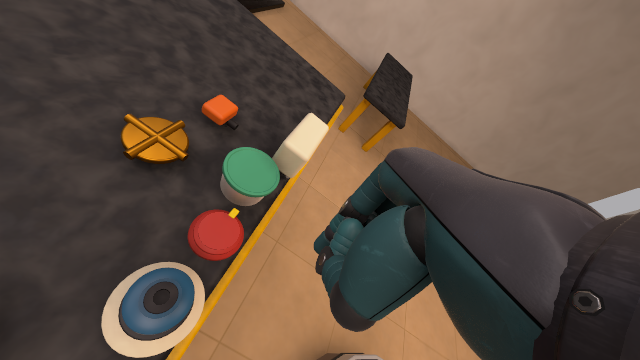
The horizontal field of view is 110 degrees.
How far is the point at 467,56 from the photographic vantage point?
295.8 centimetres

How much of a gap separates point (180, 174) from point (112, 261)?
16.0 cm

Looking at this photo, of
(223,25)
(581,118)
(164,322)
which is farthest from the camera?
(581,118)

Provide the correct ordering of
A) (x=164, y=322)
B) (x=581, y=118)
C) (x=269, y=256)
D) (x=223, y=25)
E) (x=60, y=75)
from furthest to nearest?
(x=581, y=118)
(x=269, y=256)
(x=223, y=25)
(x=60, y=75)
(x=164, y=322)

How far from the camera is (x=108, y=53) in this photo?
452 mm

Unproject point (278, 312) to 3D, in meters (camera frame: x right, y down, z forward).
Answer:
(-0.201, 0.643, 1.107)

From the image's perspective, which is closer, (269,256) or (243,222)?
(243,222)

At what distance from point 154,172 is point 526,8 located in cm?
383.3

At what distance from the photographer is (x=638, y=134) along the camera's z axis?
2.87 meters

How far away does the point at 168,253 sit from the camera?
340 millimetres

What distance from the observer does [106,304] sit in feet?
0.90

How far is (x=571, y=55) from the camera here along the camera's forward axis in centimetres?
263.4

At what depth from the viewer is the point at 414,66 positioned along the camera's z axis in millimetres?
3227

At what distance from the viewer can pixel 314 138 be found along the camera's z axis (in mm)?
471

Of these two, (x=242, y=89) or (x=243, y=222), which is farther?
(x=242, y=89)

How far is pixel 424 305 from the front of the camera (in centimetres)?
165.0

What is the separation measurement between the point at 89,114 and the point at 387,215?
0.52 metres

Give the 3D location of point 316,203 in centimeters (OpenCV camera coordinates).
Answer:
(-2.4, 16.4, 158.8)

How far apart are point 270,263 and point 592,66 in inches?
161.02

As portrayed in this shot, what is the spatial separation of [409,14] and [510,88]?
1651mm

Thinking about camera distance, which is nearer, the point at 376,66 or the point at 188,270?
the point at 188,270

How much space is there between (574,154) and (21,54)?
16.459ft

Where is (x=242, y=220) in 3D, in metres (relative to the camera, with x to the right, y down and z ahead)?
(-0.145, 0.076, 0.427)
